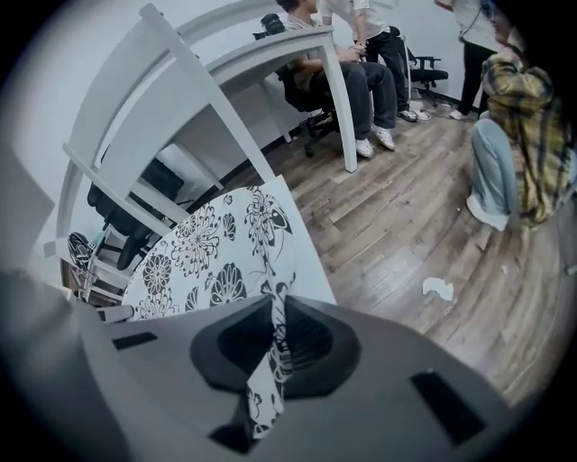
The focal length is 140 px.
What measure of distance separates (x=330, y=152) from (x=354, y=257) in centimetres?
82.3

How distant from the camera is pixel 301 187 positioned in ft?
2.898

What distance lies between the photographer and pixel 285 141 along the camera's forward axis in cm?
130.3

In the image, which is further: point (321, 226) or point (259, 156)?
point (321, 226)

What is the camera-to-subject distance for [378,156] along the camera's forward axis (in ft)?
2.523

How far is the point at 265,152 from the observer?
1.307 meters

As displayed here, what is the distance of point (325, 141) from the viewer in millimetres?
1045

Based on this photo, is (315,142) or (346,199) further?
(315,142)

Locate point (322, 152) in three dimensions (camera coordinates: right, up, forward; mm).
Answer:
(267, 606, 977)

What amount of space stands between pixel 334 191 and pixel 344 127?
0.354 meters

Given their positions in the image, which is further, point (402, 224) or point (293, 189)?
point (293, 189)

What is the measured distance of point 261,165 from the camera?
0.266 metres

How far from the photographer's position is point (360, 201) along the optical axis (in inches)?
26.84

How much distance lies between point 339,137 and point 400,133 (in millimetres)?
532

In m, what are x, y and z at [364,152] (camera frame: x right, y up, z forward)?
(0.489, 0.498, 0.739)

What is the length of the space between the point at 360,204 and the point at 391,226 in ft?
0.647

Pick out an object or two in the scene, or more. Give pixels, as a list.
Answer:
- cushion (203, 253)
- paper scrap (439, 289)
- cloth (270, 361)

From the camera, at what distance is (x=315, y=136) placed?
1.096 m
